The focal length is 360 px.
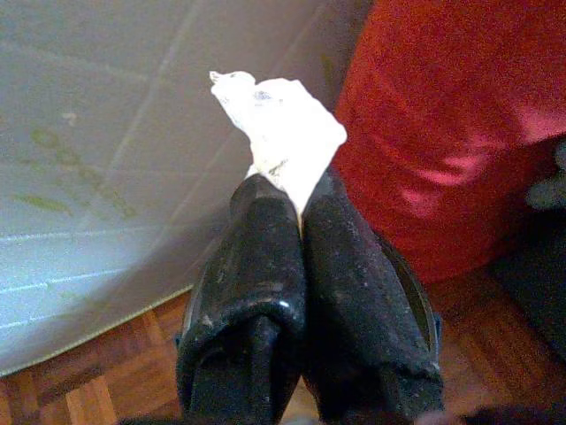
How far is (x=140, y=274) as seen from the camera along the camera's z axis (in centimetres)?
54.1

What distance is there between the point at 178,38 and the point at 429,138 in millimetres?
189

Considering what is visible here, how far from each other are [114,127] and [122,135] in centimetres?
1.3

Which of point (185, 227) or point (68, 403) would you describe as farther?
point (68, 403)

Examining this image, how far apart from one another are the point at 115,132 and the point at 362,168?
21.3cm

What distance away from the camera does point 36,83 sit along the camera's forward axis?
0.714 ft

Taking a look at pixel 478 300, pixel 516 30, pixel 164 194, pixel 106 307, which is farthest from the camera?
pixel 478 300

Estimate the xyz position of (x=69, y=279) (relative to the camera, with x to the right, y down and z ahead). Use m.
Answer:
(-0.263, 0.087, 0.443)

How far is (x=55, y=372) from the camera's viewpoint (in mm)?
670

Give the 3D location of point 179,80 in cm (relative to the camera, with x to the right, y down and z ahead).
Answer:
(-7.7, -9.7, 26.8)

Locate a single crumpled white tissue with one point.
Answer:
[283,134]

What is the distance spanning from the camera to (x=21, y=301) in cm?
43.3

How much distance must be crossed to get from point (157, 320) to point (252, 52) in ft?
1.892

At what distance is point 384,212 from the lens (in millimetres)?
389

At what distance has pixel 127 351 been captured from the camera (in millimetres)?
678

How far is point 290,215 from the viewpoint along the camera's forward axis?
6.6 centimetres

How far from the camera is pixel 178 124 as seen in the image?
308 millimetres

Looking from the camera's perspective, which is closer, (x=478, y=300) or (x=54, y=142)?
(x=54, y=142)
